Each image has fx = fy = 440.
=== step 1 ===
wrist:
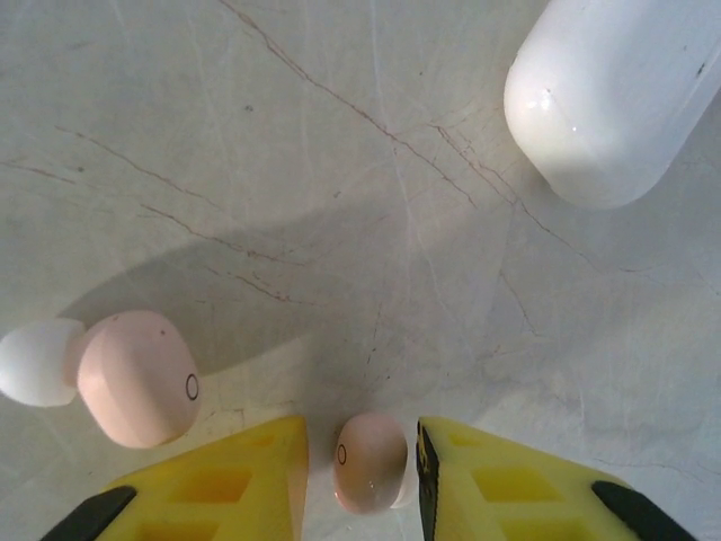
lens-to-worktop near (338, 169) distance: 81 millimeters
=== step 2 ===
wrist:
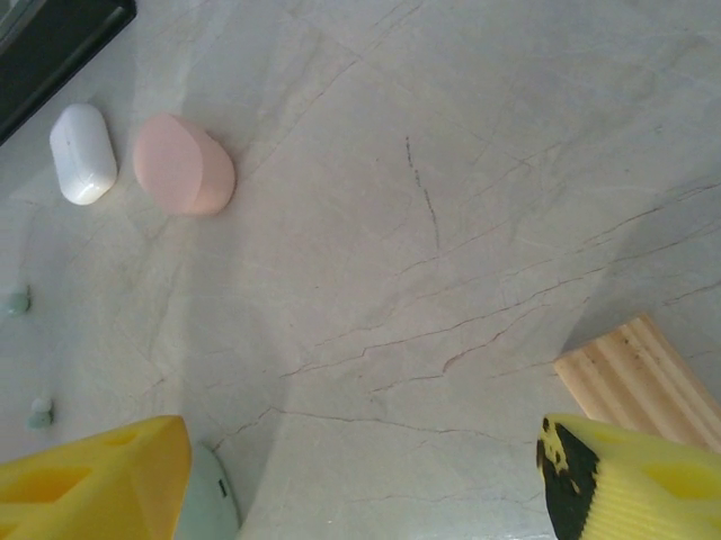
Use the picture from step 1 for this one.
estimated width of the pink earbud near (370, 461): 16 millimeters
